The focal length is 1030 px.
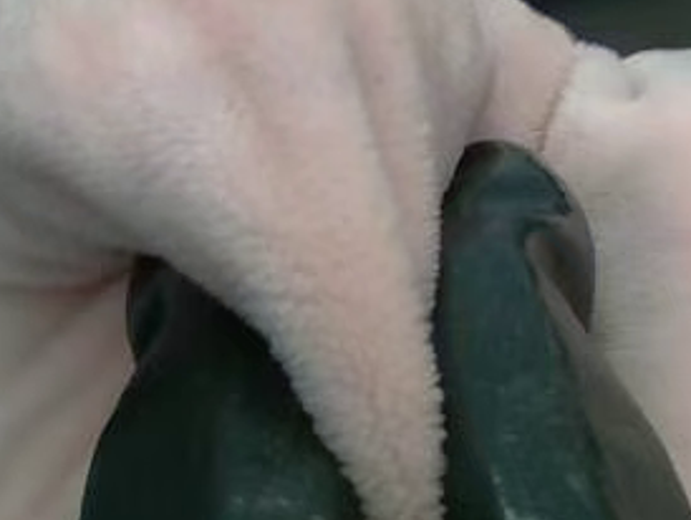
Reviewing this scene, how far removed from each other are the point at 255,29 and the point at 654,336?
50 millimetres

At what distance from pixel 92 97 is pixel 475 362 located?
29 millimetres

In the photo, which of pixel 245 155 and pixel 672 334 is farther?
pixel 672 334

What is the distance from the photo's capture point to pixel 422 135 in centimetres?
7.0

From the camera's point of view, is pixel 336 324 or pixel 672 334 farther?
pixel 672 334

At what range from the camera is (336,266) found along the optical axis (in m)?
0.06

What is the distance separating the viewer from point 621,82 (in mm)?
115

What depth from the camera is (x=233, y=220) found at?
61 mm

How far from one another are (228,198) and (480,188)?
0.084 feet

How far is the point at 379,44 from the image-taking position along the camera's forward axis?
0.229 ft

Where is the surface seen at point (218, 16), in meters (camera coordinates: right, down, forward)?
(-0.008, -0.016, 0.065)

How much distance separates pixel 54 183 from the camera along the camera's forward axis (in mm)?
68

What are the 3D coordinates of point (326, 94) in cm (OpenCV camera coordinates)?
(-0.1, -1.1, 6.5)

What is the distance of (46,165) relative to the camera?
6.7 cm

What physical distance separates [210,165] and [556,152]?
53 mm

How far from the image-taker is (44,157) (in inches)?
2.61

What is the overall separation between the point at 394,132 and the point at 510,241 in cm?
1.1

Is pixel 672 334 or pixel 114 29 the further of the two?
pixel 672 334

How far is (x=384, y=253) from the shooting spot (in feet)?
0.20

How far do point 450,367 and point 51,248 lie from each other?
35 mm

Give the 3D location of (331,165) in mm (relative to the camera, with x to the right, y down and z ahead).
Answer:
(-1, -6, 63)
